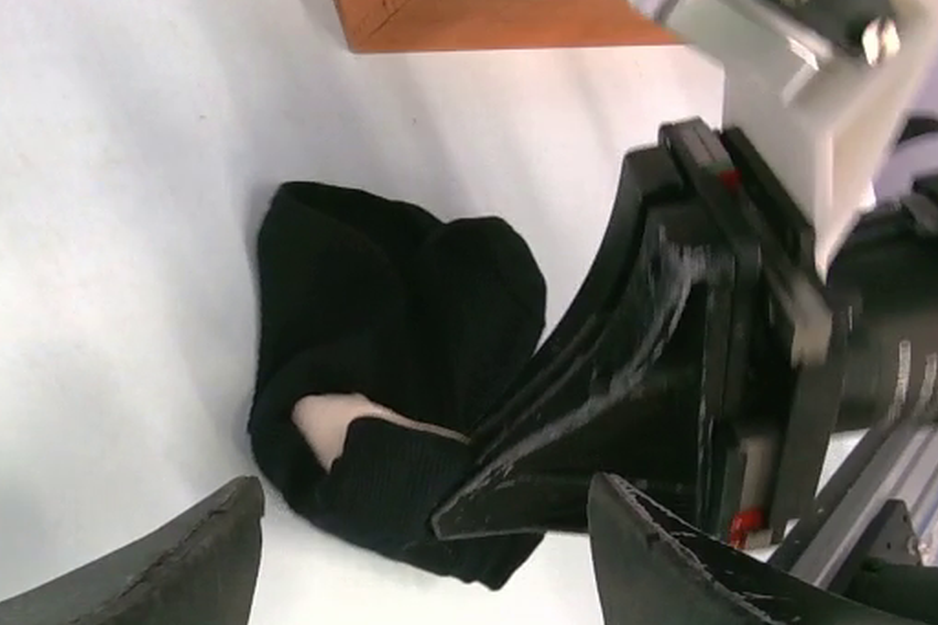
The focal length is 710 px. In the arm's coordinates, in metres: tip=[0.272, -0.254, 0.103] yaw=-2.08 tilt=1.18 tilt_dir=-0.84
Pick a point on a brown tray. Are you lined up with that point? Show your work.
Brown tray: pixel (396, 6)
Going straight down, the gripper lands at: (240, 501)
Error right in the picture ≈ 0.035 m
Error up in the picture ≈ 0.171 m
Picture right, in the arm's axes = (cos(yaw), sin(yaw)) = (cos(-2.08), sin(-2.08)) = (-0.487, -0.873)
Picture up, in the arm's axes = (-sin(yaw), cos(yaw)) = (0.873, -0.487)
Move = error right * picture right + error up * picture up = 0.035 * (-0.487, -0.873) + 0.171 * (0.873, -0.487) = (0.132, -0.114) m
Target = tip + move = (0.272, -0.254) + (0.132, -0.114) = (0.404, -0.368) m
Length of the move = sqrt(0.132^2 + (-0.114)^2) = 0.174 m
Lined up (within 0.02 m)? 0.174 >= 0.02, so no
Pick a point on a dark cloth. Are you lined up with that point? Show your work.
Dark cloth: pixel (400, 308)
Going straight down, the gripper lands at: (240, 501)
Error right in the picture ≈ 0.052 m
Error up in the picture ≈ 0.069 m
Picture right, in the arm's axes = (cos(yaw), sin(yaw)) = (cos(-2.08), sin(-2.08)) = (-0.487, -0.873)
Picture up, in the arm's axes = (-sin(yaw), cos(yaw)) = (0.873, -0.487)
Move = error right * picture right + error up * picture up = 0.052 * (-0.487, -0.873) + 0.069 * (0.873, -0.487) = (0.035, -0.079) m
Target = tip + move = (0.272, -0.254) + (0.035, -0.079) = (0.307, -0.333) m
Length of the move = sqrt(0.035^2 + (-0.079)^2) = 0.086 m
Lined up (within 0.02 m)? 0.086 >= 0.02, so no
